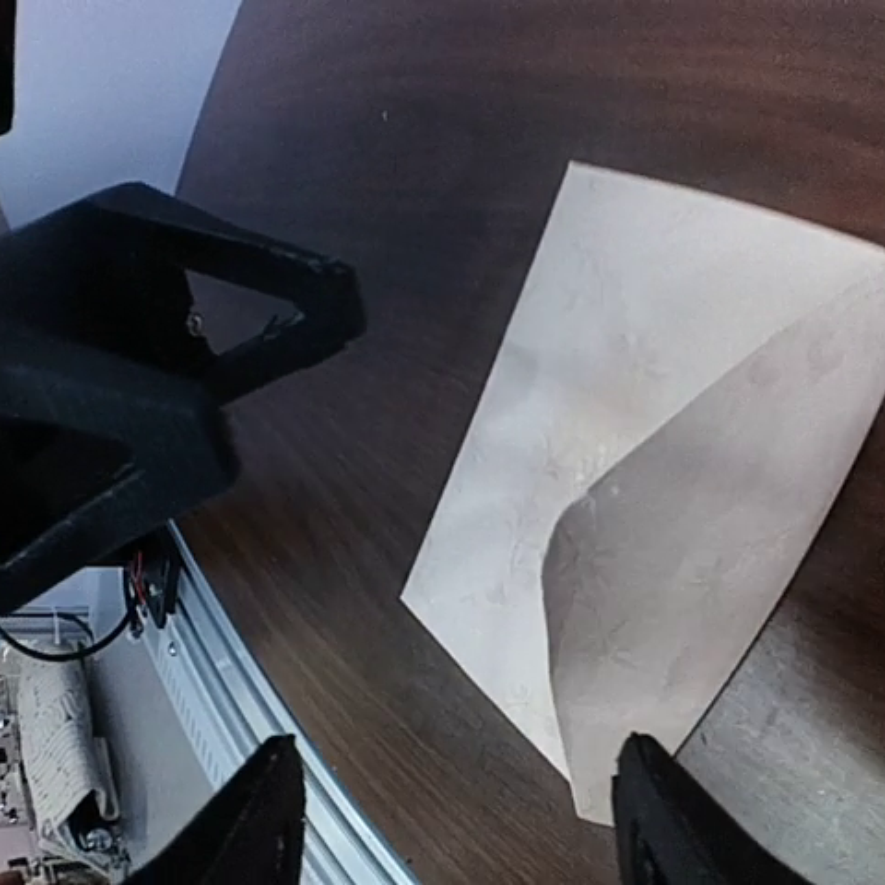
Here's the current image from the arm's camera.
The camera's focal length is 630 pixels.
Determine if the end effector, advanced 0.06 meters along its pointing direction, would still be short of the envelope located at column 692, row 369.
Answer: Yep
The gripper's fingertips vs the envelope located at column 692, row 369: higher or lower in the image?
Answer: Lower
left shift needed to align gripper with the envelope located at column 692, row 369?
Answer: Nope
